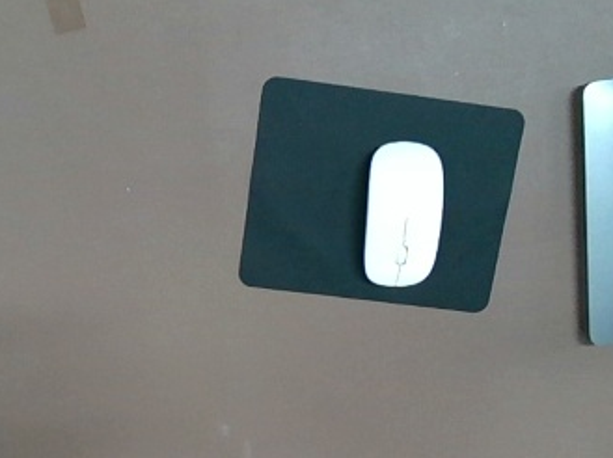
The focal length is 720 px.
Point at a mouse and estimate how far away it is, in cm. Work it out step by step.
Position in the image: (407, 179)
Opposite edges: (400, 285), (408, 141)
Apparent size = sqrt((408 - 400)^2 + (285 - 141)^2) = 144 px
Physical size: about 11.1 cm
Distance from the camera = focal length * physical size / apparent size = 720 * 11.1 / 144 = 55.5 cm
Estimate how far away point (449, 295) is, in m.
0.59
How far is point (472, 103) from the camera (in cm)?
55.8
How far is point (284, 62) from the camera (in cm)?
54.7
